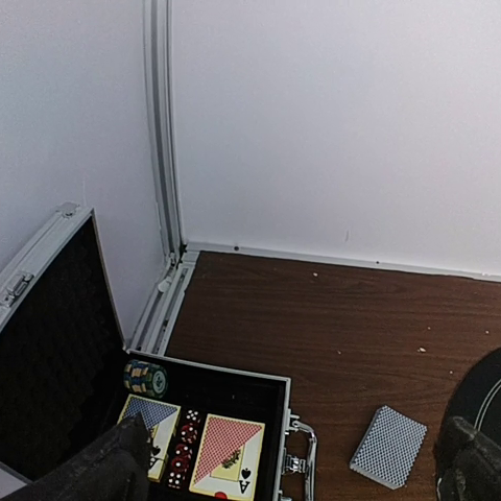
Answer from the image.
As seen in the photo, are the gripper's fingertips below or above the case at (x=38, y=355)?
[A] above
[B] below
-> B
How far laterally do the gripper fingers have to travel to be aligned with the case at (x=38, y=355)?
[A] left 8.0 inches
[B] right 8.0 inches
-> A
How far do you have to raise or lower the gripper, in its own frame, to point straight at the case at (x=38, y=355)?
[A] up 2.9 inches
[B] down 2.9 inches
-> B
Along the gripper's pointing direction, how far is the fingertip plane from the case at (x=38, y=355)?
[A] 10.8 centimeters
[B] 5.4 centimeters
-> A
